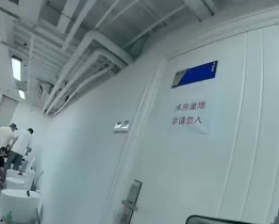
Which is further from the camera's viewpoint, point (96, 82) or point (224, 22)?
point (96, 82)

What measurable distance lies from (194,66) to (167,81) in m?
0.204

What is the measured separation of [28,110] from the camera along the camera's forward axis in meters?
4.342

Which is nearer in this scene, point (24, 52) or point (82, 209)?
point (82, 209)

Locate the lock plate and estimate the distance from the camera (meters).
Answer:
(124, 203), 0.795 meters

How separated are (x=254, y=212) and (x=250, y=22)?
932 mm

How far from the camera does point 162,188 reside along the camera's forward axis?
26.78 inches

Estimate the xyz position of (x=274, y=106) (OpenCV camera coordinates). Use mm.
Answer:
(488, -46, 489)

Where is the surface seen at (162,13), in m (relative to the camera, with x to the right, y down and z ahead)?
(0.201, -0.940, 1.466)

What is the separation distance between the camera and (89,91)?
2.608 m

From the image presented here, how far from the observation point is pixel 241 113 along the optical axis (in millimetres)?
578

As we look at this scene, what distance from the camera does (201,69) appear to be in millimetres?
880

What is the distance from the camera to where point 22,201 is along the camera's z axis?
2.005m

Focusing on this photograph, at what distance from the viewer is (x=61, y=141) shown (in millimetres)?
2769

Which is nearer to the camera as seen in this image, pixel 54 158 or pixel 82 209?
pixel 82 209

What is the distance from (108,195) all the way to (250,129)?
0.916 m

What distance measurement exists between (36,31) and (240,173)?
7.791ft

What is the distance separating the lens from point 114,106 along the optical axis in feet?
5.088
